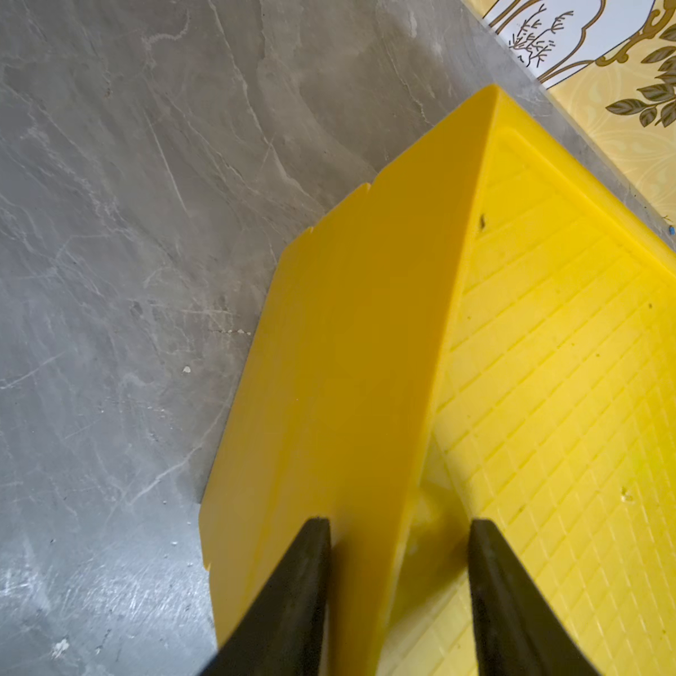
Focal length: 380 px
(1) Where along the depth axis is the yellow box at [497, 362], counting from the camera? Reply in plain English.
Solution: In this image, the depth of the yellow box is roughly 10.5 cm.
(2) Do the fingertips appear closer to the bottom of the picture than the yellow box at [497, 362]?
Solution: Yes.
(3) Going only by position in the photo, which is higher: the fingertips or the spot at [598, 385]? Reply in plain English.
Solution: The spot at [598, 385] is higher in the photo.
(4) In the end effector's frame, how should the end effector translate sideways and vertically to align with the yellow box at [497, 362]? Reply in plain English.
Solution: To center the yellow box at [497, 362] on the tool axis, the gripper moves 2.9 cm to the right and 3.3 cm up.
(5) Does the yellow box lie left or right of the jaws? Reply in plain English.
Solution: With the gripper as reference, the yellow box sits to the right.
